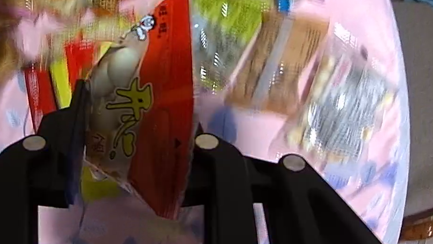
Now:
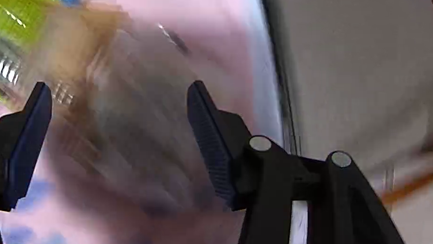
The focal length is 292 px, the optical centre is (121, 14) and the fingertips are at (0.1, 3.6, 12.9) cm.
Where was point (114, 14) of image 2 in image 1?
[326, 24]
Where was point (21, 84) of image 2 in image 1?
[242, 71]
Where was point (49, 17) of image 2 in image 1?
[275, 19]
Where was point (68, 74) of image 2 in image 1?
[292, 67]
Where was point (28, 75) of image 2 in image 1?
[254, 63]
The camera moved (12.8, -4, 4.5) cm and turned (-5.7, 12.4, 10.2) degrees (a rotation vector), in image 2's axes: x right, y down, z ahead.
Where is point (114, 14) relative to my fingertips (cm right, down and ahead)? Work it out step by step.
In image 1: (326, 24)
Lens distortion: too large to triangulate
Depth by eye ≈ 19.9 cm
Right of the camera = (x - centre x) × depth / focal length = (114 - 121) × 19.9 / 292 = -0.5 cm
Down from the camera = (y - centre y) × depth / focal length = (14 - 14) × 19.9 / 292 = 0.0 cm
Offset = (right, down, depth) - fingertips = (-0.5, 0.0, 19.9) - (0.1, 3.6, 12.9) = (-0.6, -3.6, 7.0) cm
Is that point where the fingertips would close? no
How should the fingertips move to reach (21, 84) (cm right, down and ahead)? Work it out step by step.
In image 1: (242, 71)
Lens distortion: too large to triangulate
Depth by eye ≈ 19.7 cm
Right of the camera ≈ -7.2 cm
Down from the camera ≈ 5.0 cm
Offset = (right, down, depth) - fingertips = (-7.2, 5.0, 19.7) - (0.1, 3.6, 12.9) = (-7.3, 1.4, 6.8) cm
Is that point where the fingertips would close? no
